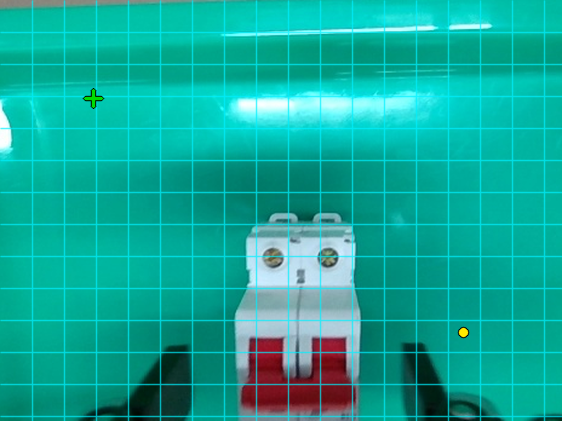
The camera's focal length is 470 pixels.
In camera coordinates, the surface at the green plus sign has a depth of 19.3 cm.
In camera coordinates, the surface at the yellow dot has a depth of 19.6 cm.
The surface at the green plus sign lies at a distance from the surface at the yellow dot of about 18.1 cm.
